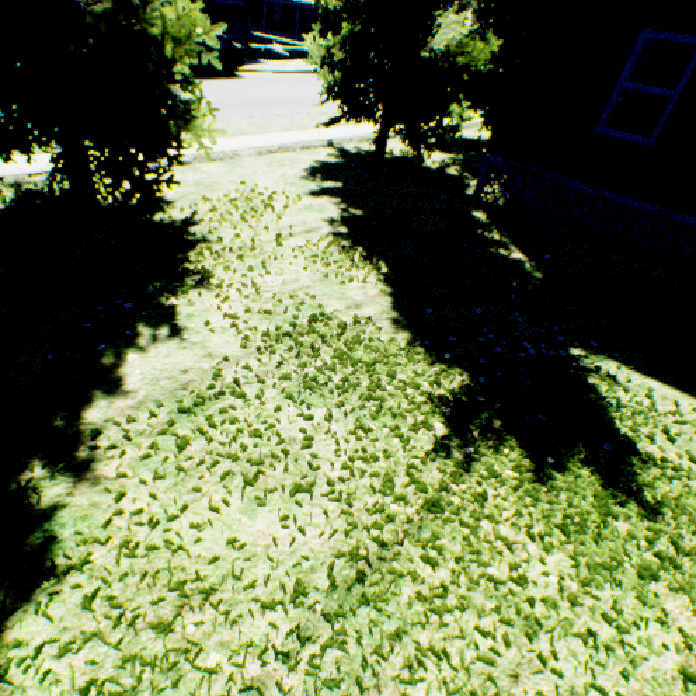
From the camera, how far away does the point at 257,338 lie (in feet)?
18.3

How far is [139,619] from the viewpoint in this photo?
2802 mm

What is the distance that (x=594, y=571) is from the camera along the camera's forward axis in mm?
3698

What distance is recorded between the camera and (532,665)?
3053 millimetres

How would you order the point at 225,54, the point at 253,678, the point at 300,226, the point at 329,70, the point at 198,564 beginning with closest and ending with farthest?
the point at 253,678, the point at 198,564, the point at 300,226, the point at 329,70, the point at 225,54

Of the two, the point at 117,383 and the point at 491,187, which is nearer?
the point at 117,383

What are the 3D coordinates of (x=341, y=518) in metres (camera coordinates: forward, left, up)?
(3.72, 0.07, -1.45)

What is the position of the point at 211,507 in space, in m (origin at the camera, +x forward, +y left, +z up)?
(3.53, 1.14, -1.32)

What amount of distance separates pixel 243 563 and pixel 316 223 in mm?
6960

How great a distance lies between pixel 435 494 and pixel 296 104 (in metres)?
18.7

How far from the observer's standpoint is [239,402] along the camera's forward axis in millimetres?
4628

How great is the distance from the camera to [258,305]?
6223 mm

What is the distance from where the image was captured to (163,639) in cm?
269

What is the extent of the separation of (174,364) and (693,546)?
5323mm

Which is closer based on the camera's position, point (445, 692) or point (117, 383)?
point (445, 692)

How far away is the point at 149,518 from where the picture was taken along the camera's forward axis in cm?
334

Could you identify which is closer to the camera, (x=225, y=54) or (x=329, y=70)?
(x=329, y=70)

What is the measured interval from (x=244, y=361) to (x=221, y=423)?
1070 millimetres

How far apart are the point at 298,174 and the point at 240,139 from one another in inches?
112

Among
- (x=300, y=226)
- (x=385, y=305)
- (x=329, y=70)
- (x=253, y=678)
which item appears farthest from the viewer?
(x=329, y=70)

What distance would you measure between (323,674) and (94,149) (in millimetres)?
8058

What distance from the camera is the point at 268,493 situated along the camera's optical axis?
149 inches

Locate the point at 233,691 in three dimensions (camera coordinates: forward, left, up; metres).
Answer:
(2.59, 0.71, -2.13)
